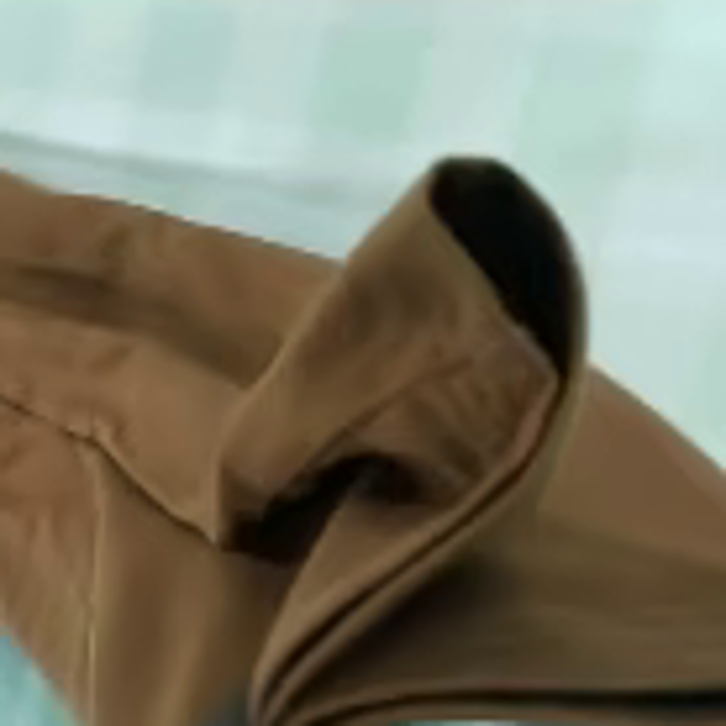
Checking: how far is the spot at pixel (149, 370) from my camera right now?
It's 17.1 in away.
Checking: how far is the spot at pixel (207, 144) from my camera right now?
Looks like 18.5 in.
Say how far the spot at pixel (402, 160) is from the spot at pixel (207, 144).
roughly 3.2 in
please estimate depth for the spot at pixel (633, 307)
The depth is 15.9 in.
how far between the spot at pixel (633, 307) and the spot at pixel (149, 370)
I'd say 6.6 in.
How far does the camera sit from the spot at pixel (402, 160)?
Close to 17.2 in.
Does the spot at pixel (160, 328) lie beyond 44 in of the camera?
no
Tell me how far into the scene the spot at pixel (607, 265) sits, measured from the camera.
I'd say 16.0 in.
